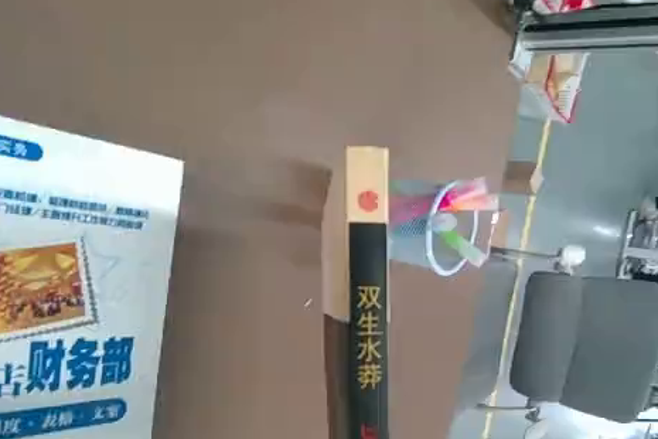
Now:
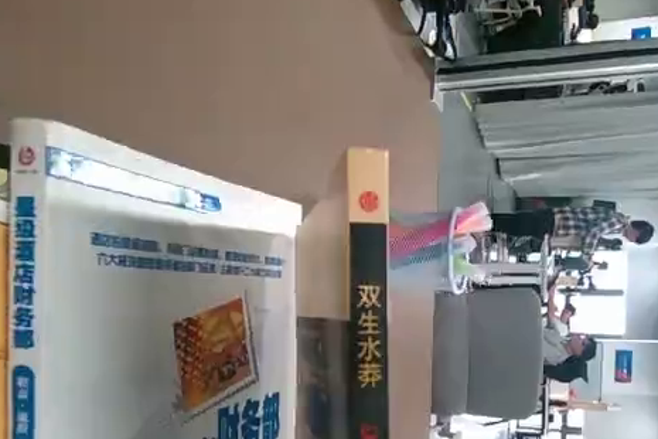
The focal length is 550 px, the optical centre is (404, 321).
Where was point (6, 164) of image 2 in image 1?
out of view
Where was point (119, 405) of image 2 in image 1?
out of view
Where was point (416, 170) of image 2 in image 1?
[471, 136]
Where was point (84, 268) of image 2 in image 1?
out of view
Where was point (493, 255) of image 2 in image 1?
out of view
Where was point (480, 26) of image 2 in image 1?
out of view
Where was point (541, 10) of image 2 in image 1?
out of view
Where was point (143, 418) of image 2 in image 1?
out of view
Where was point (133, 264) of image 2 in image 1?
out of view
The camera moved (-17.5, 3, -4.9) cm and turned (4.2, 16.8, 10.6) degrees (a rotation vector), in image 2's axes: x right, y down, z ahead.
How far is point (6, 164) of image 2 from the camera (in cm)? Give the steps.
Same point in image 1: out of view, so can't triangulate
Depth by eye ≈ 19.0 cm
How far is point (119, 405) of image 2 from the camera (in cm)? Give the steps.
Same point in image 1: out of view, so can't triangulate
Depth by eye ≈ 20.7 cm
